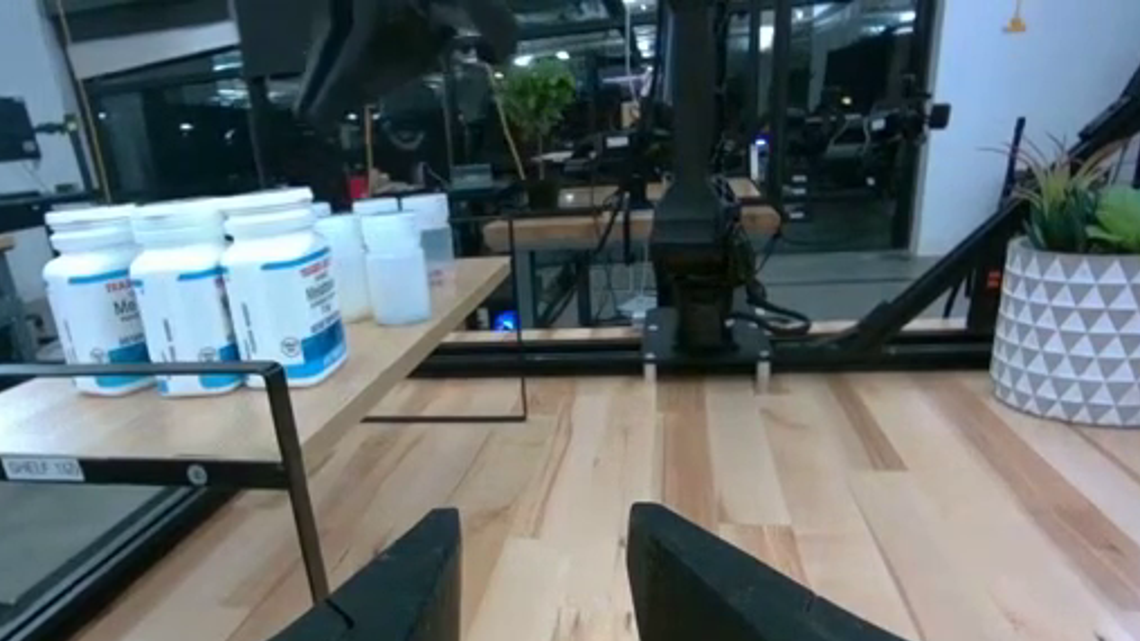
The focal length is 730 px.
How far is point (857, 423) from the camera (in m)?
0.580
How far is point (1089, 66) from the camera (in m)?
3.690
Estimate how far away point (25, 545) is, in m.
2.334
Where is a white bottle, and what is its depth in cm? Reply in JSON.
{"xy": [275, 257], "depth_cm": 30.0}
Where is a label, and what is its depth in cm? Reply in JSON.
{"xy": [25, 468], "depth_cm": 26.9}
